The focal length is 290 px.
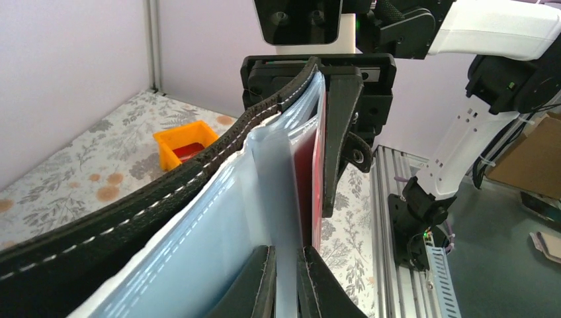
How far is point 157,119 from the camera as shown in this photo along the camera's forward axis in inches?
29.97

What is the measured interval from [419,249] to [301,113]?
0.61 metres

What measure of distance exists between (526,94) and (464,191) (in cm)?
51.0

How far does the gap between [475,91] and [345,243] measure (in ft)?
1.18

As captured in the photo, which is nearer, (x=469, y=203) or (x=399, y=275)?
(x=399, y=275)

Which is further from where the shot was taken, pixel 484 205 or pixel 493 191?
pixel 493 191

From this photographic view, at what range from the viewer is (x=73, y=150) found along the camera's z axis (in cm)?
62.1

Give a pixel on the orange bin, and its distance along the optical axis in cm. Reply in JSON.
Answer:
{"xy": [185, 142], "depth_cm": 66.4}

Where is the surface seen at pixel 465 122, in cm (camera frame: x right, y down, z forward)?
(29.3, -5.6, 45.2)

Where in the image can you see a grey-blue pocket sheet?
(218, 238)

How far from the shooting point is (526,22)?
12.05 inches

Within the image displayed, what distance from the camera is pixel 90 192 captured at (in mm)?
551

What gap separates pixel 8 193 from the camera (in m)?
0.51

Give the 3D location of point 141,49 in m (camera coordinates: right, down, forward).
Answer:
(-0.391, -0.303, 0.792)

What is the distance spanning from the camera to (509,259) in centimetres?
64.8

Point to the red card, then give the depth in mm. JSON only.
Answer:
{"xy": [309, 179], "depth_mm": 108}

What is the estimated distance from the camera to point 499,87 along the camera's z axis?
0.39m

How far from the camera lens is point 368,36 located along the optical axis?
24.7cm

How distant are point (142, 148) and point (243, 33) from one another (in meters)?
0.39

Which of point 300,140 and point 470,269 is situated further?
point 470,269
